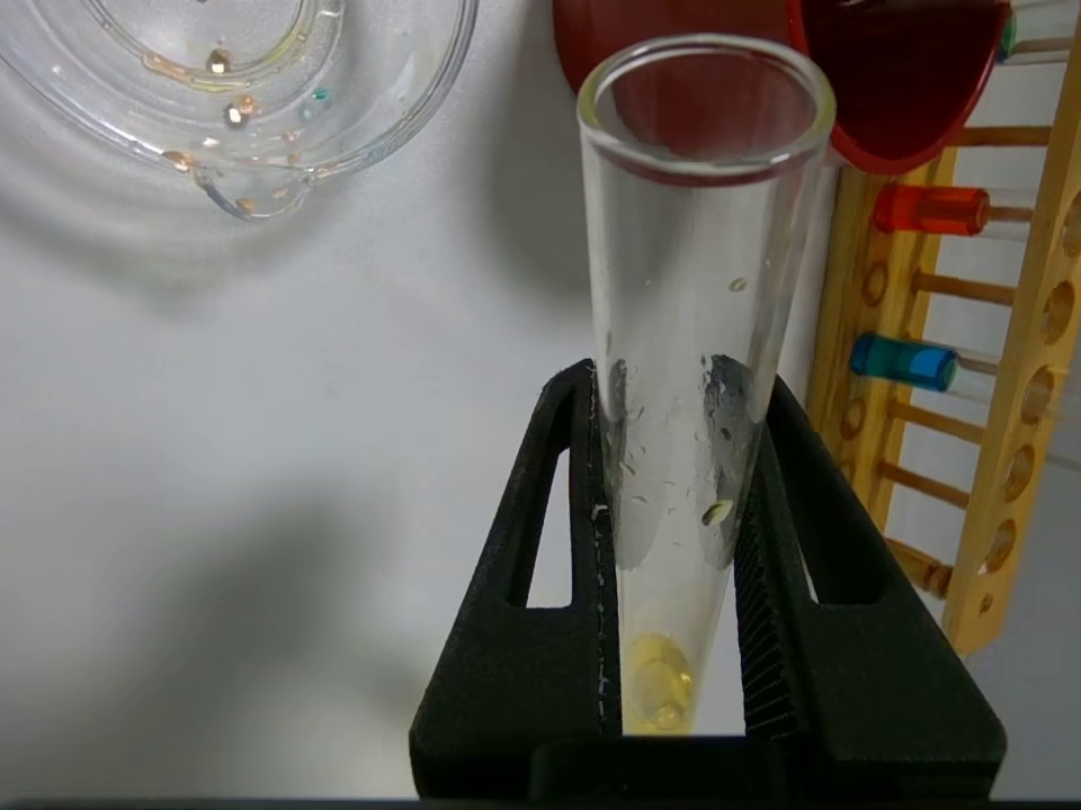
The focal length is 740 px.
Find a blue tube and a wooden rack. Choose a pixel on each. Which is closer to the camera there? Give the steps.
Blue tube: pixel (909, 362), depth ≈ 28.9 cm
Wooden rack: pixel (1050, 315), depth ≈ 25.7 cm
Compare the depths: 25.7 < 28.9
Closer: wooden rack
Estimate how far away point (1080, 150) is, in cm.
22.5
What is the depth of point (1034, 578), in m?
0.46
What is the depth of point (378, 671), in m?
0.23
